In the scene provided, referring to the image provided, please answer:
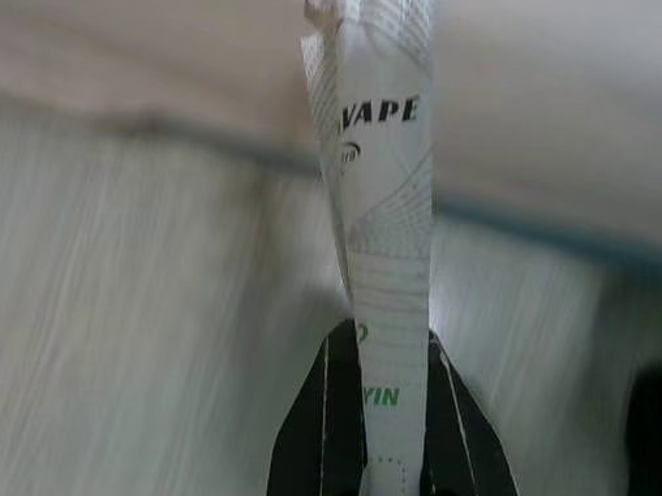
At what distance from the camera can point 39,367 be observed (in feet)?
1.867

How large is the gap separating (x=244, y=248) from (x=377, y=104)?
0.510 m

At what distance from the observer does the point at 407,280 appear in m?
0.066

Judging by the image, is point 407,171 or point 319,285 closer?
point 407,171

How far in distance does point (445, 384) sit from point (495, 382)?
0.511m

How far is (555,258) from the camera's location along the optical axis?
1.809 ft

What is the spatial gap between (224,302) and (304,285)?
8.6cm

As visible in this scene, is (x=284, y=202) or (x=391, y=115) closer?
(x=391, y=115)

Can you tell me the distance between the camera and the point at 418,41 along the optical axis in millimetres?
65

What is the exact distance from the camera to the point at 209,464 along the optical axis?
1.821ft

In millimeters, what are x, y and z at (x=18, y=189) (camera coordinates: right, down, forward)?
(-340, -64, 580)

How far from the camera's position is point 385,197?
6.5 cm

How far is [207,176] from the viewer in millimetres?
573

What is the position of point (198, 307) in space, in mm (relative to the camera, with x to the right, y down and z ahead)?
(-140, 63, 564)

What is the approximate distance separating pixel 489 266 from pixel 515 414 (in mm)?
157

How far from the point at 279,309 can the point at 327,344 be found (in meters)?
0.476

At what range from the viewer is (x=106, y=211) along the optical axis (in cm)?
57.6

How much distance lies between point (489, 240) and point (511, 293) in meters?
0.060

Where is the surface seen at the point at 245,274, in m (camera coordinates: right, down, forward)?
(-0.090, 0.027, 0.563)

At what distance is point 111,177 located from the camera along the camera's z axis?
577mm

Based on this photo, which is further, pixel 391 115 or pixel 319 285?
pixel 319 285
